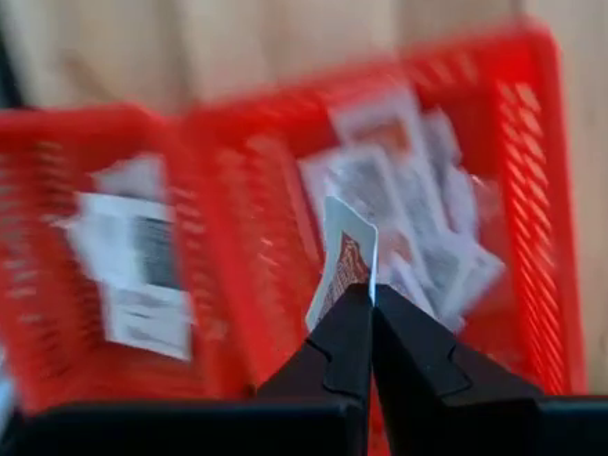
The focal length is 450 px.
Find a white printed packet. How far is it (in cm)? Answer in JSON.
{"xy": [376, 120], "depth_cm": 17.5}
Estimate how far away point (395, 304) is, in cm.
9.2
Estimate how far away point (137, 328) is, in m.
0.238
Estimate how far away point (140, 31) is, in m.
0.198
